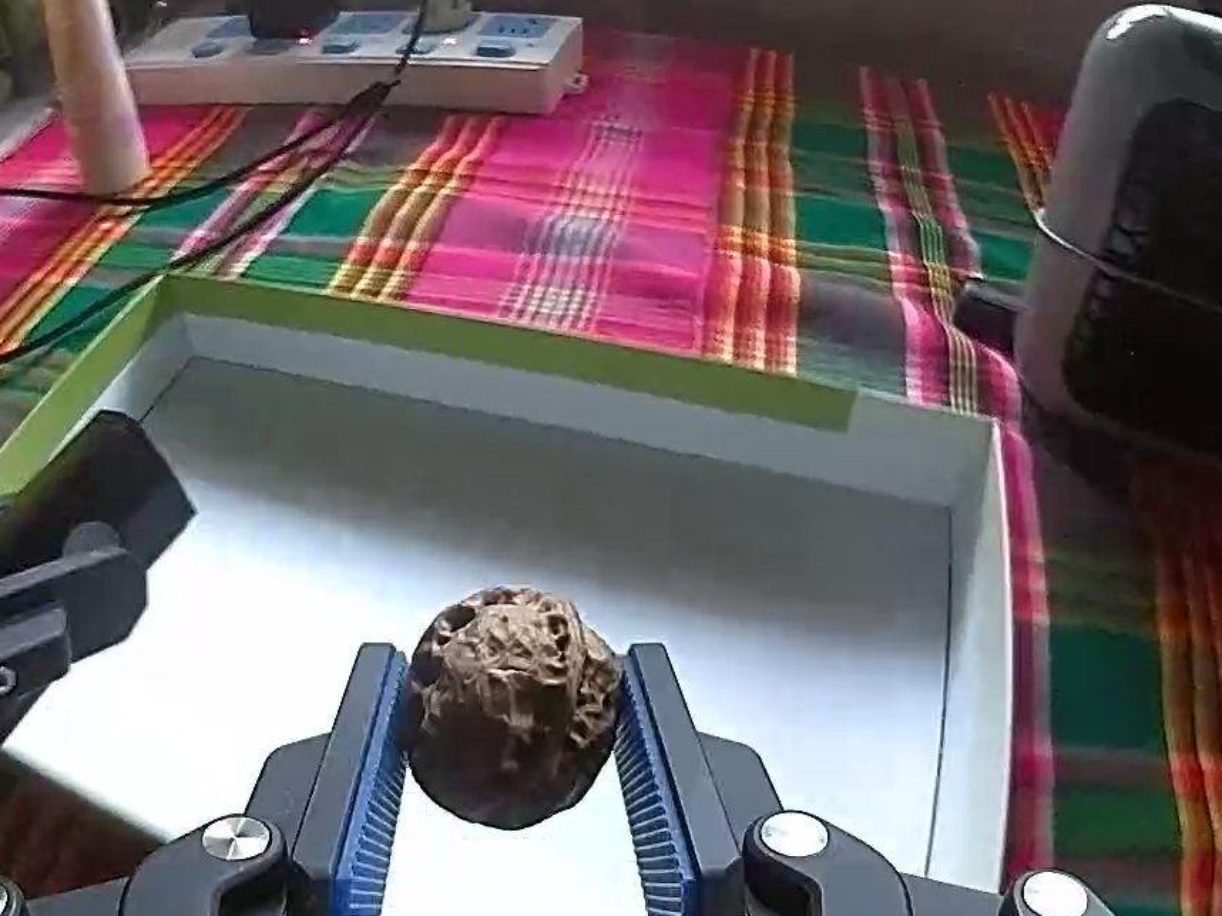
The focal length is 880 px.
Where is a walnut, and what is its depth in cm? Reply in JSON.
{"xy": [512, 700], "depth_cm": 10.0}
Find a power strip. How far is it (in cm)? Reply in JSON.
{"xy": [504, 63], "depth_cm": 37.4}
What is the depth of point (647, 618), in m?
0.20
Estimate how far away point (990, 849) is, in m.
0.12
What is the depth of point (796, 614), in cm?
19.7
